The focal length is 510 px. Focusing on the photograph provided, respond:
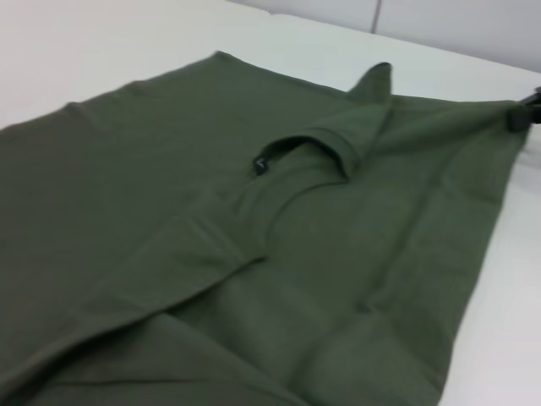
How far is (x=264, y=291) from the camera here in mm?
342

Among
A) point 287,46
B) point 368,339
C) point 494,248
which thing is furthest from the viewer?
point 287,46

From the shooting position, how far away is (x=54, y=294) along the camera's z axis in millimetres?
320

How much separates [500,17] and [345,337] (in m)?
0.645

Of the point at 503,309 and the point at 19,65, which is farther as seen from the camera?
the point at 19,65

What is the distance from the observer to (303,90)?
2.017ft

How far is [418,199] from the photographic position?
446 millimetres

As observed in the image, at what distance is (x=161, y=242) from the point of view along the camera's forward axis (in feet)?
1.173

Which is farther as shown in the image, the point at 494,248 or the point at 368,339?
the point at 494,248

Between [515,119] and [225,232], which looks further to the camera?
[515,119]

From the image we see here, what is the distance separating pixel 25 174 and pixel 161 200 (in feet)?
0.371

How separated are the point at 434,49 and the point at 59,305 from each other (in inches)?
27.69

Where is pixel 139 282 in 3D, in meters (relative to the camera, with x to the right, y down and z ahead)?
(-0.080, 0.049, 0.330)

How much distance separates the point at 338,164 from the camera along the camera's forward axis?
1.544 ft

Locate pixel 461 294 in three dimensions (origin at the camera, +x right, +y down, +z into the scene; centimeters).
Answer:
(13.5, 6.1, 35.4)

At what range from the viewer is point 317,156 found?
471 millimetres

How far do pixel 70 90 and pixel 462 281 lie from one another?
17.03 inches

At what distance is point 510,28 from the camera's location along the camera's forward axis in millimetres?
763

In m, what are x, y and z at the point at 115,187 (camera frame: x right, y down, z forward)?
(-0.120, -0.015, 0.416)

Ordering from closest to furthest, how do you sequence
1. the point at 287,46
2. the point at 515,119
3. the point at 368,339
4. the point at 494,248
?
the point at 368,339, the point at 494,248, the point at 515,119, the point at 287,46

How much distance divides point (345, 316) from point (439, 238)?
118 mm

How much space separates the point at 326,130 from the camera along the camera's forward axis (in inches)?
18.93

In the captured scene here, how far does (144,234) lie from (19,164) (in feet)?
0.455
